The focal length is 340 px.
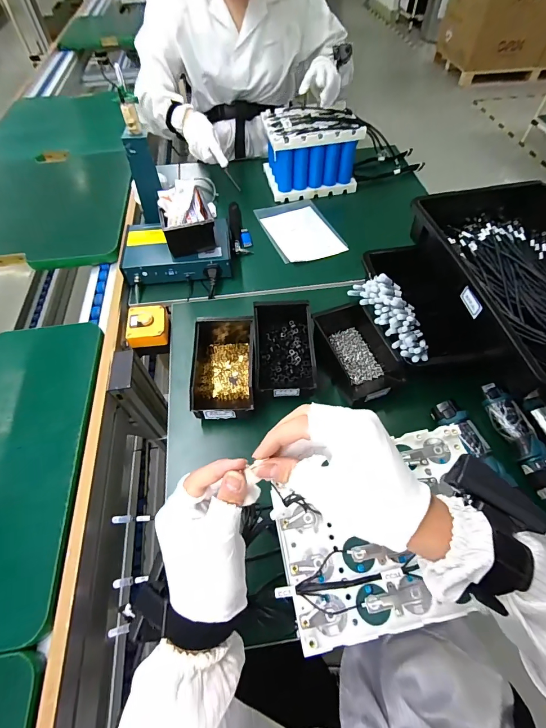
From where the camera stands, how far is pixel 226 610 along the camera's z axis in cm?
26.0

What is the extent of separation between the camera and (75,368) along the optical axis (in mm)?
695

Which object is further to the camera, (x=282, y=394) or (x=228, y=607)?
(x=282, y=394)

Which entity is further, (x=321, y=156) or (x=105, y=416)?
(x=321, y=156)

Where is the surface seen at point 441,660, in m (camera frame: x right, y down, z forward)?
(0.220, 0.387, 0.448)

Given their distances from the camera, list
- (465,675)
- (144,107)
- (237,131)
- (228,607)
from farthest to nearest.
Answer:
(237,131), (144,107), (465,675), (228,607)

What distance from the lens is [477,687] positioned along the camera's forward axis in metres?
0.42

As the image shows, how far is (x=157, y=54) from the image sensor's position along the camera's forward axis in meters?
0.86

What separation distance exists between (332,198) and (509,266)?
51.2 cm

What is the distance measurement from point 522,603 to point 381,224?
0.98 meters

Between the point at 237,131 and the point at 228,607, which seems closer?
the point at 228,607

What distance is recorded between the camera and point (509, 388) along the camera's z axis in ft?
1.86

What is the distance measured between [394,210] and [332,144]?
0.27 metres

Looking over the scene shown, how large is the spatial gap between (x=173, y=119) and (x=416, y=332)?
0.78m

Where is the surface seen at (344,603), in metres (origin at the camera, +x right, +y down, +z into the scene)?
(0.069, 0.229, 0.328)

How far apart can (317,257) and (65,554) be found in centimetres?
72.5

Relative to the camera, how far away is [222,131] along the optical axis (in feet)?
3.23

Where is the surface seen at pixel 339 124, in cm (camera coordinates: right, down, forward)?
(16.7, -60.2, 86.0)

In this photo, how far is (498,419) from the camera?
0.56 metres

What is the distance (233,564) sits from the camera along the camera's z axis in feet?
0.88

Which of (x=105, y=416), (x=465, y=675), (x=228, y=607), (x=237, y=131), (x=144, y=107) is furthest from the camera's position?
(x=237, y=131)

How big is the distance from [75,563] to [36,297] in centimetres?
108.3

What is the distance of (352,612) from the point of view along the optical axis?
324 millimetres
